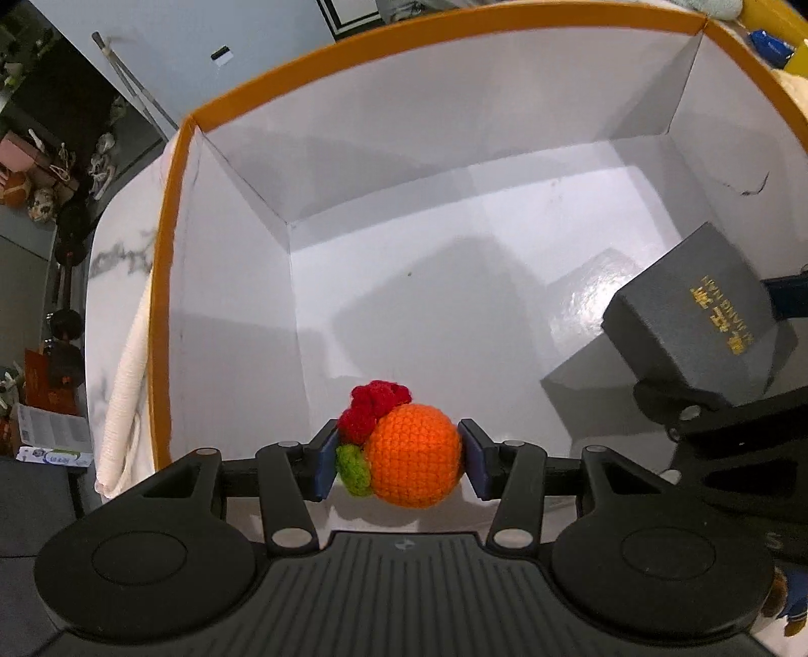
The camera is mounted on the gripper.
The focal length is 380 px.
> For a 7 centimeters opening, is the orange crocheted fruit narrow enough?
[A] Yes
[B] No
[A] Yes
